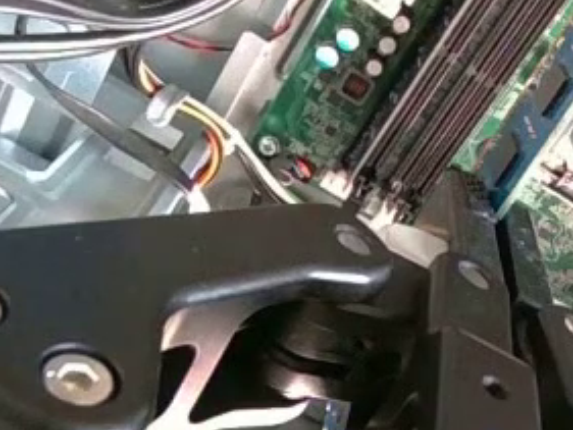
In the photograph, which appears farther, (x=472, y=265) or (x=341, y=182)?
(x=341, y=182)

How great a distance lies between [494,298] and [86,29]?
159 millimetres

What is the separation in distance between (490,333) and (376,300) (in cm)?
1.7

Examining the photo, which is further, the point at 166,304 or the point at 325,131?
the point at 325,131

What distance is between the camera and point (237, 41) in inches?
12.32

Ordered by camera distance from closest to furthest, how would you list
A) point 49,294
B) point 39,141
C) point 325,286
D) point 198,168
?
point 49,294, point 325,286, point 198,168, point 39,141

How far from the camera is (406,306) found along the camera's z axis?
0.389 ft

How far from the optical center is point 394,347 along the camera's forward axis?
116 millimetres

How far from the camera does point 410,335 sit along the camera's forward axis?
4.56 inches

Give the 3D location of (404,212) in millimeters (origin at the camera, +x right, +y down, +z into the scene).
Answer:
(46, -1, 308)

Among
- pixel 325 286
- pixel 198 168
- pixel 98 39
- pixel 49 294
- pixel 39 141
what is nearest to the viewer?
pixel 49 294

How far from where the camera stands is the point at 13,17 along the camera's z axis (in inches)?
9.22

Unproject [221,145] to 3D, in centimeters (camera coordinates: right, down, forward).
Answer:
(-2.2, -2.4, 29.5)

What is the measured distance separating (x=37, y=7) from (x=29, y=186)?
47 mm

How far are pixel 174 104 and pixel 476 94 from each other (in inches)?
4.14

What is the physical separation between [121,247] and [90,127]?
0.16 m

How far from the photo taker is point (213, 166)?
0.960ft

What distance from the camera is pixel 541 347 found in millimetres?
116

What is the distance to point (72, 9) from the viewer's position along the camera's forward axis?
21.9 centimetres

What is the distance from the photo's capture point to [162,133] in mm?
284

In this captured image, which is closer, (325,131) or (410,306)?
(410,306)

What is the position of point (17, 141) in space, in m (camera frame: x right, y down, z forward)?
(-0.102, -0.027, 0.334)
